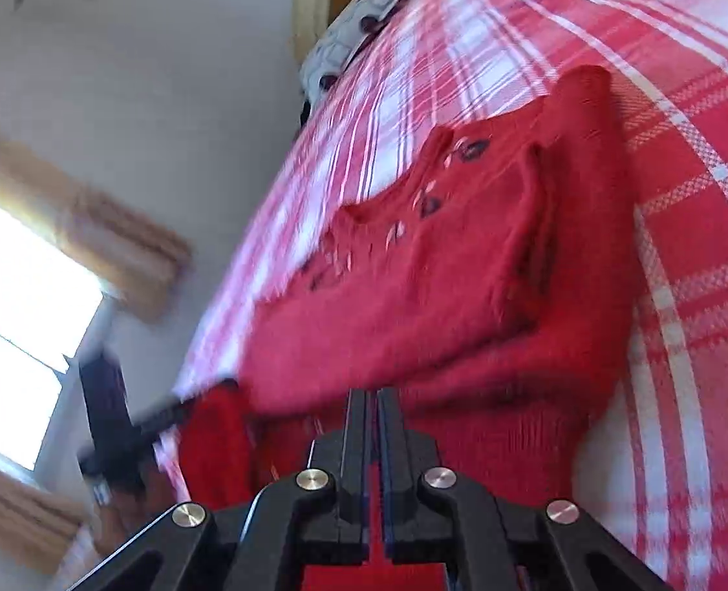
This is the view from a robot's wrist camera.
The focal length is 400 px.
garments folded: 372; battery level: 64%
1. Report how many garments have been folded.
372 garments
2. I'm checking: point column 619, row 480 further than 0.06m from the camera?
Yes
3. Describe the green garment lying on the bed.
The garment lying on the bed is red, not green.
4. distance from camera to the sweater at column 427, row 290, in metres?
0.194m
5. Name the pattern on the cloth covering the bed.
Plaid checks with stripes
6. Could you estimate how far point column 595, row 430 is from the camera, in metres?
0.107m
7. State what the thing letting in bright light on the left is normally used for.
A window is normally used to let daylight and fresh air into a room.
